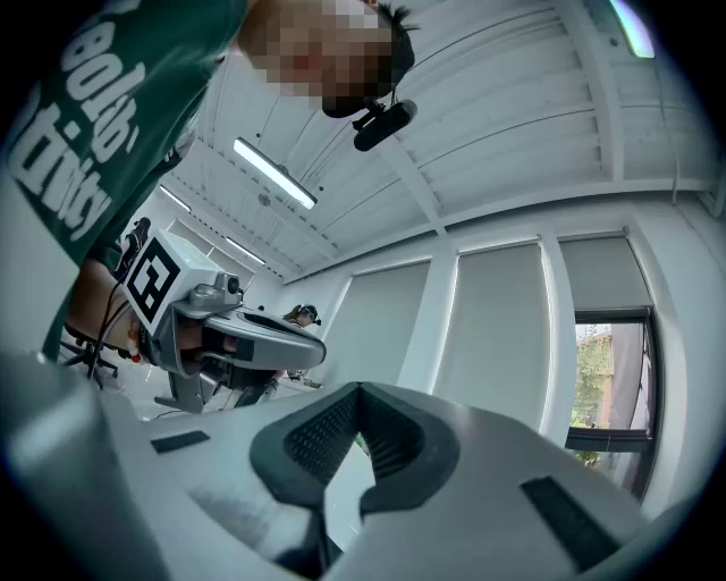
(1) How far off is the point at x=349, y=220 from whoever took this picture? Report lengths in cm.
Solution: Roughly 220.4 cm.
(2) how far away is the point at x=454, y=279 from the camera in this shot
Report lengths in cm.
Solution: That's 146.4 cm.
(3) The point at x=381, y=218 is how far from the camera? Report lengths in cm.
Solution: About 199.3 cm from the camera.
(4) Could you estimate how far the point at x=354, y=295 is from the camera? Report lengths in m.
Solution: The depth is 2.456 m.
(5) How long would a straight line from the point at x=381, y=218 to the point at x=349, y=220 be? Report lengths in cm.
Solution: 46.1 cm
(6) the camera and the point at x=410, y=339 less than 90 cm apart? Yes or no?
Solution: No.
